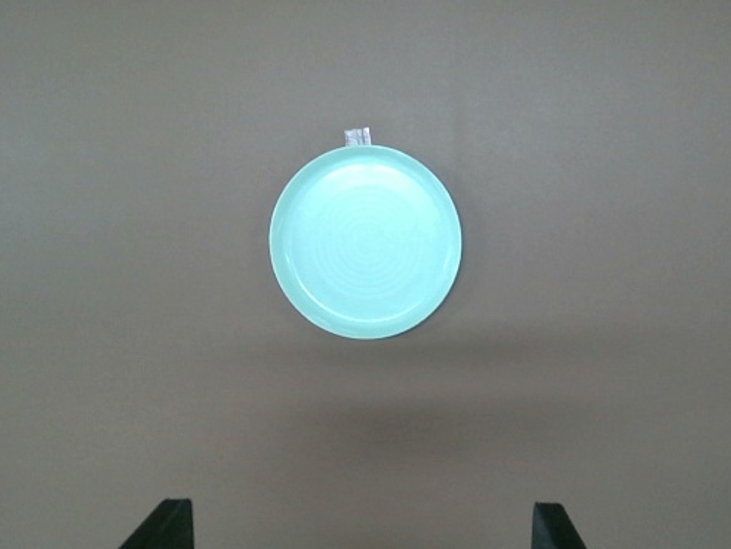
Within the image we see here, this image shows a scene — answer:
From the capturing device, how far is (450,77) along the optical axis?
0.543m

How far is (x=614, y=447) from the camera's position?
0.551 meters

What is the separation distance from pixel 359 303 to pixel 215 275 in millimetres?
149

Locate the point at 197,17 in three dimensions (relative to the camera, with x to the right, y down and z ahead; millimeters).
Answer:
(-160, -247, 569)

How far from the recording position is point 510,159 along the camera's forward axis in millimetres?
542

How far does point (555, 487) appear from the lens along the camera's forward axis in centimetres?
56.2

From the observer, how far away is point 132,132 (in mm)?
588

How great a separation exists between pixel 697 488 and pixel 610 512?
89 millimetres

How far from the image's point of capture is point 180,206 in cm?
58.9

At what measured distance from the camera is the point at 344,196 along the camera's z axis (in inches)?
22.20

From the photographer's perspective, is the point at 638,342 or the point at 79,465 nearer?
the point at 638,342

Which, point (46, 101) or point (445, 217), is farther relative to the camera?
point (46, 101)

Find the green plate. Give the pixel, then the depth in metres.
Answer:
(366, 242), 0.566 metres

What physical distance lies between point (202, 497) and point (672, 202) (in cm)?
56.1

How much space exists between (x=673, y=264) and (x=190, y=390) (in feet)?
1.635

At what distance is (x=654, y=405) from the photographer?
542 mm

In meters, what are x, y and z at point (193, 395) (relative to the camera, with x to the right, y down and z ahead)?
(-0.178, 0.126, 0.604)

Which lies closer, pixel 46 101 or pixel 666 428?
pixel 666 428
